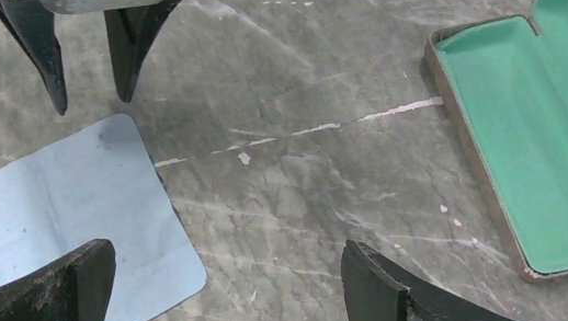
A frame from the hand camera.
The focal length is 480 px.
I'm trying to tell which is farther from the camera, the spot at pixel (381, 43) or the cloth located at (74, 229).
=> That would be the spot at pixel (381, 43).
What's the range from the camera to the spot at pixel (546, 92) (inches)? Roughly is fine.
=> 12in, roughly.
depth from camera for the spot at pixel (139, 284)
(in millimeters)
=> Roughly 268mm.
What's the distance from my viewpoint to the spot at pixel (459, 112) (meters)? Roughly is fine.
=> About 0.29m from the camera.
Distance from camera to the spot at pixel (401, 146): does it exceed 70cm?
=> no
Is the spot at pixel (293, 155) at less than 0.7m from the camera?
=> yes
